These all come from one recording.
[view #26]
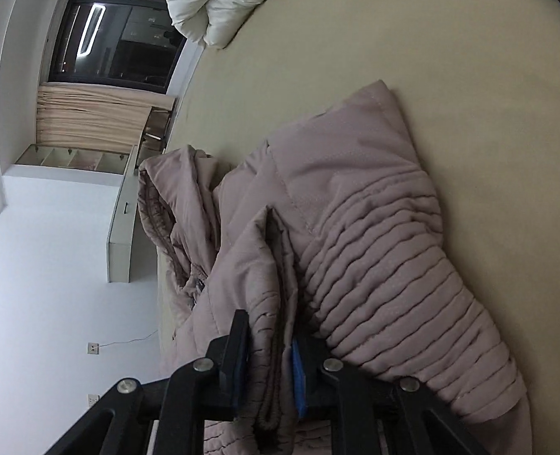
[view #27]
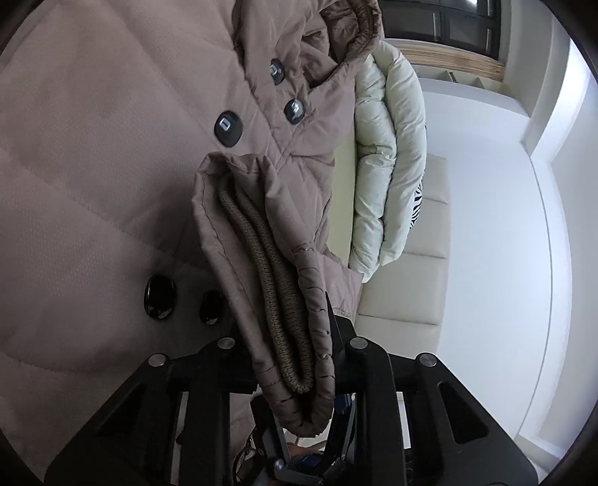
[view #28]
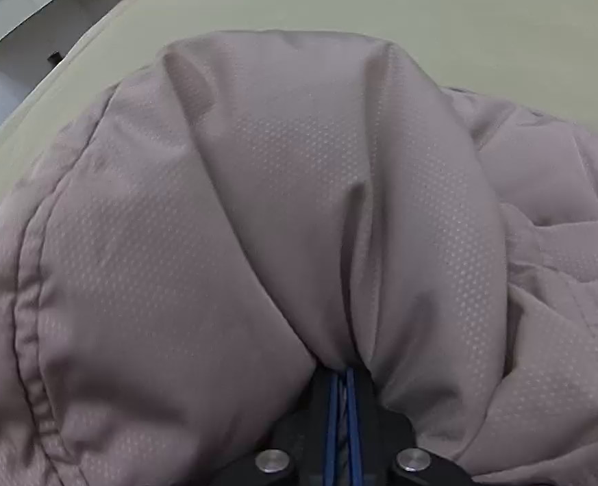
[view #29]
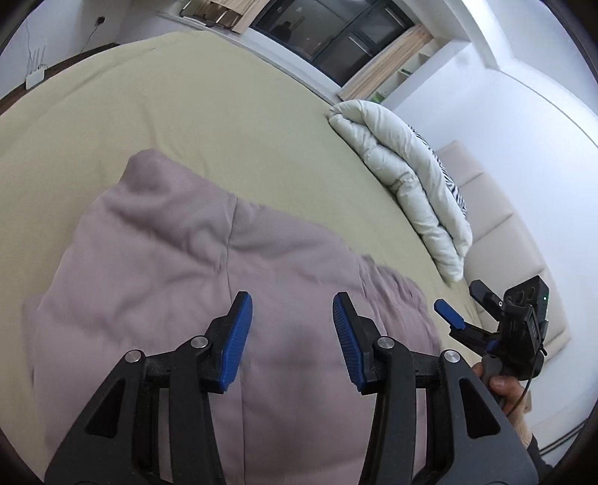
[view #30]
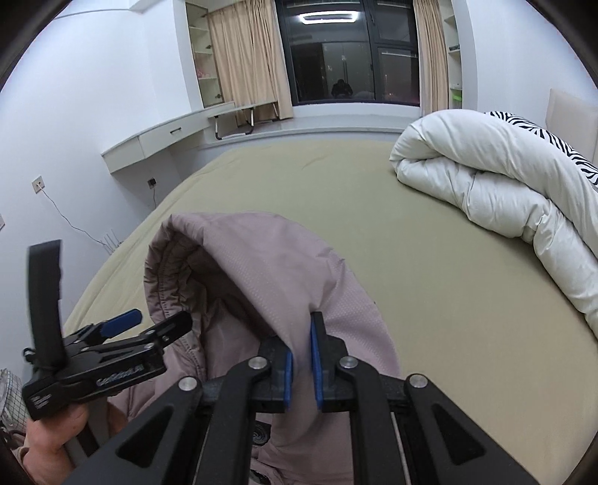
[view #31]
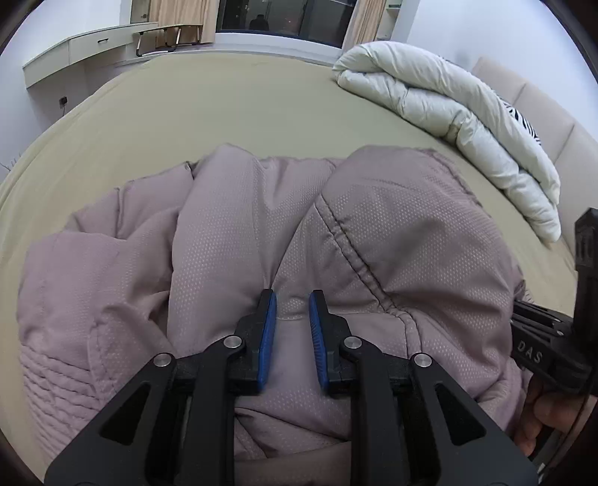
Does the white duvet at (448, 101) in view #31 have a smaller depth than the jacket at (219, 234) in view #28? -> Nope.
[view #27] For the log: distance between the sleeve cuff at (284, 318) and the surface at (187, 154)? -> Approximately 10.4 cm.
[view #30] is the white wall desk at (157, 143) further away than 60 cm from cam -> Yep.
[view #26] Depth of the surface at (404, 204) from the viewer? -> Approximately 8.7 cm.
